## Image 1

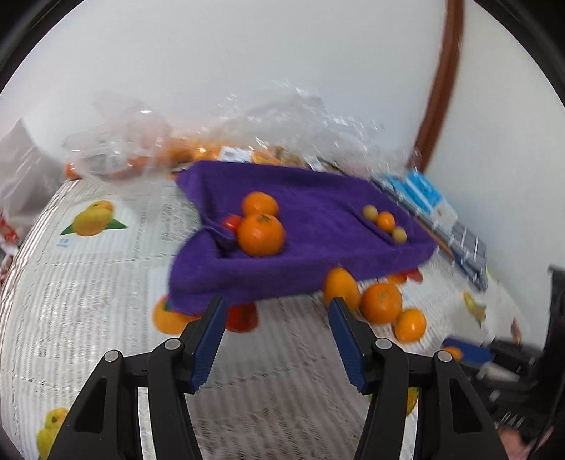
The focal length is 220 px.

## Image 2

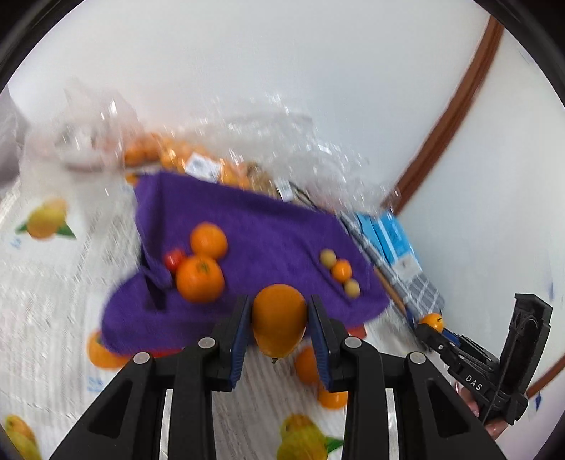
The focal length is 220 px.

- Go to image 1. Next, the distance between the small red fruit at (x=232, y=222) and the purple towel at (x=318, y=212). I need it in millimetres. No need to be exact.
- roughly 150mm
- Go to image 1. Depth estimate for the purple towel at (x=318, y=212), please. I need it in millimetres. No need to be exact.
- roughly 319mm
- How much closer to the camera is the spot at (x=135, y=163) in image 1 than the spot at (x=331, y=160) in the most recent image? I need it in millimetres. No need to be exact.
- 258mm
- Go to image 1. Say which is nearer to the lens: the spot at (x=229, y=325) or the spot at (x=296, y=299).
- the spot at (x=229, y=325)
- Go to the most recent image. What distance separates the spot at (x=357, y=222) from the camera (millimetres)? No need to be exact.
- roughly 430mm
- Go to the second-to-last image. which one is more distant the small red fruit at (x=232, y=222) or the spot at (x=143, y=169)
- the spot at (x=143, y=169)
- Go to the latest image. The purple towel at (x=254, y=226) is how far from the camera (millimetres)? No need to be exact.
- roughly 324mm
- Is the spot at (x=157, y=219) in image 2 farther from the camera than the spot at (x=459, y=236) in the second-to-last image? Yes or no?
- no
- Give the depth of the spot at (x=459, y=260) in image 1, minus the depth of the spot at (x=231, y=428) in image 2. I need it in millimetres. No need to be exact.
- 189mm
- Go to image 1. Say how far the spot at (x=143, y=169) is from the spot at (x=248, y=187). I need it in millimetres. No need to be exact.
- roughly 158mm
